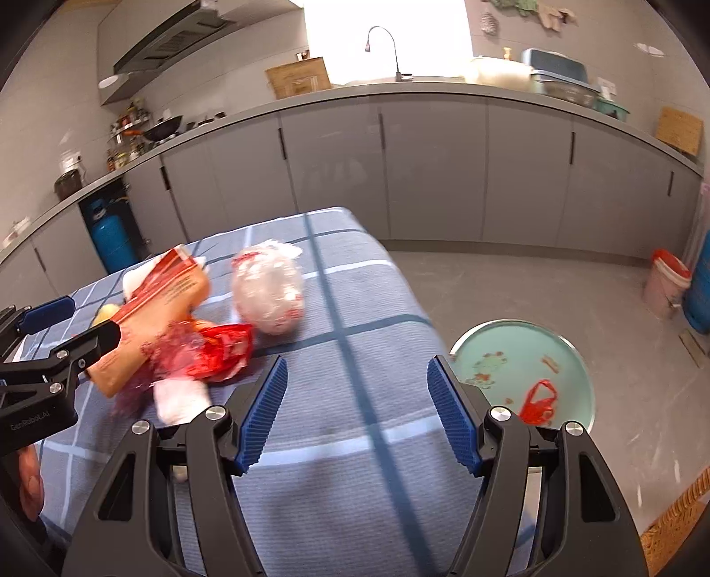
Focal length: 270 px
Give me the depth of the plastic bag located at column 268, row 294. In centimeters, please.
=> Maybe 21.8 centimeters.
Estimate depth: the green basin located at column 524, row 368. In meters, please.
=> It's 0.372 meters away.
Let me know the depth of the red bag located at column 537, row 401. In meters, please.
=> 0.346 meters from the camera.
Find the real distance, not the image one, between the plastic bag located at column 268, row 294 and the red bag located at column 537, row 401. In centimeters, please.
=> Approximately 42.6 centimeters.
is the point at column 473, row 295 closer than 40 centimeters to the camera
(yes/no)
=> no
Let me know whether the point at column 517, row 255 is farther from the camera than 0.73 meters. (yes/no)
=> yes
